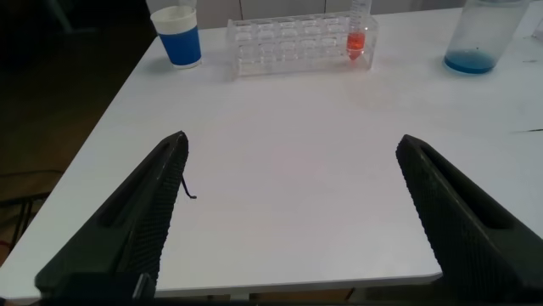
### Depth reading at the upright red tube seen at column 358, row 34?
(A) 42.8 cm (B) 22.7 cm
A

### Pixel column 103, row 96 vs pixel column 132, row 214: how much deeper into the scene is the first?
(A) 111.4 cm (B) 187.6 cm
B

### How far is it from pixel column 214, row 250 over to the upright red tube seen at column 358, row 34?
(A) 9.6 cm (B) 19.1 cm (C) 37.8 cm
C

### What's the depth of pixel column 45, row 81 in this frame?
(A) 345.4 cm (B) 217.2 cm (C) 549.0 cm
B

### Guess how far pixel column 183, row 93 is from the lens.
(A) 93.7 cm (B) 45.7 cm
B

